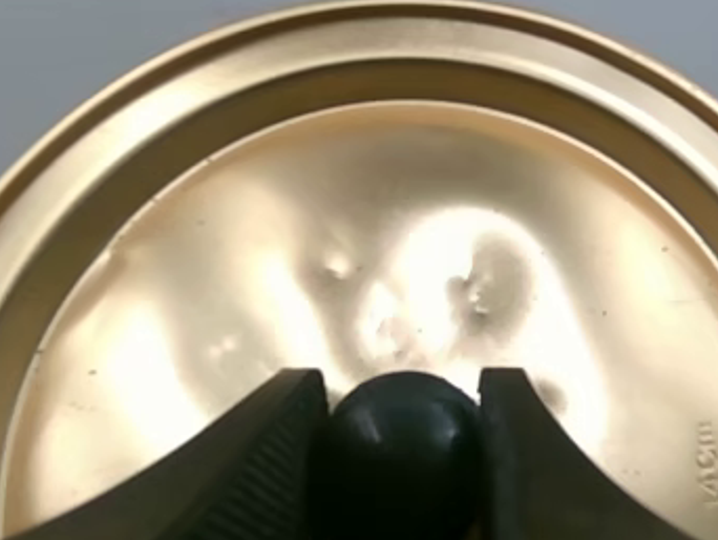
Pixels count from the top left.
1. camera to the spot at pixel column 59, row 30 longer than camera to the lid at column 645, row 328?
Yes.
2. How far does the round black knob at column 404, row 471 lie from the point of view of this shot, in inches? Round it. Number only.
5
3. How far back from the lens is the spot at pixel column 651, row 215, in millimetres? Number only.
143
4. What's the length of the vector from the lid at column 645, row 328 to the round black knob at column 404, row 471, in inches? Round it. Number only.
2
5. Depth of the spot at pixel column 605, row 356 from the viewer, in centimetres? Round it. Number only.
14
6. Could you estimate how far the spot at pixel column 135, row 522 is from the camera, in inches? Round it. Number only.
3
